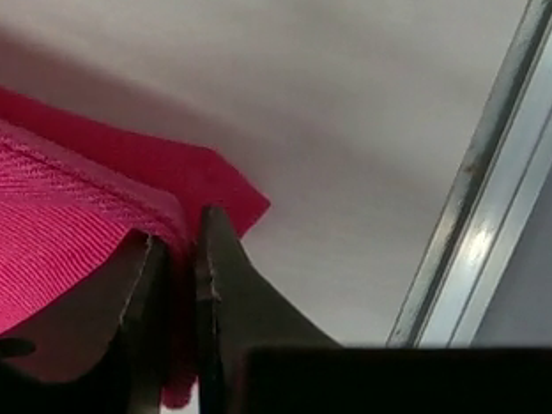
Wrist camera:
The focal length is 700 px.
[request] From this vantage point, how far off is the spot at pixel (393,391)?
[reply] Looks like 34 mm.
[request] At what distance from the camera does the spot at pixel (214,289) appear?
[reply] Maybe 97 mm.
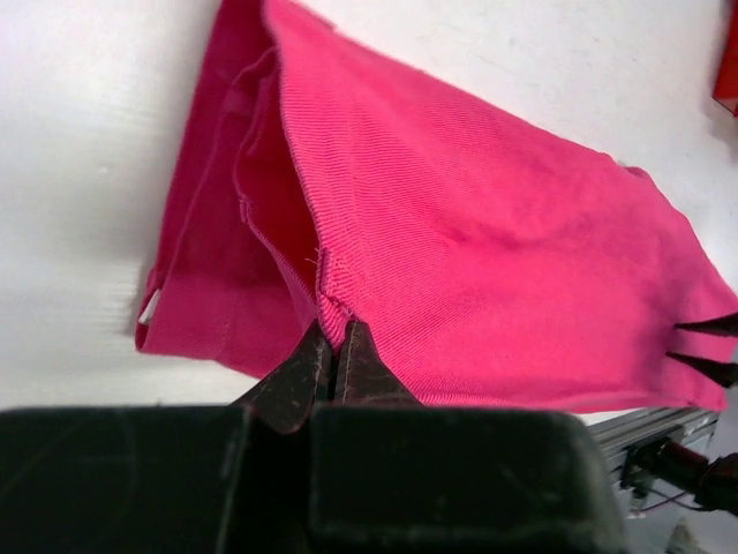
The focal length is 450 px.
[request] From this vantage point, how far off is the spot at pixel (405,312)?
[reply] Looks like 259 mm.
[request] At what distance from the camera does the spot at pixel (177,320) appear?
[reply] Maybe 215 mm.
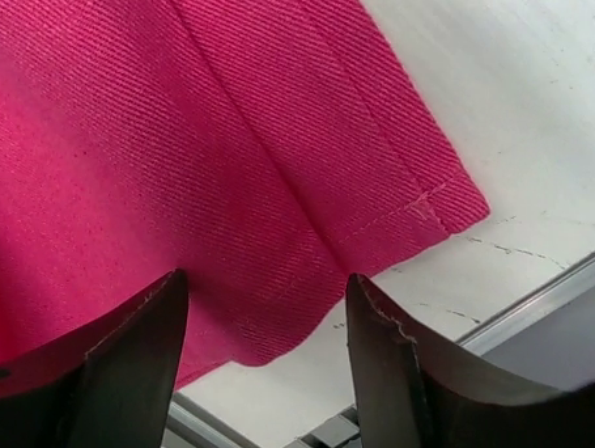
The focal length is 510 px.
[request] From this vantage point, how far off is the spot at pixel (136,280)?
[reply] Looks like 176 mm.
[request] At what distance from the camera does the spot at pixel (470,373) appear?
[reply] Maybe 78 mm.
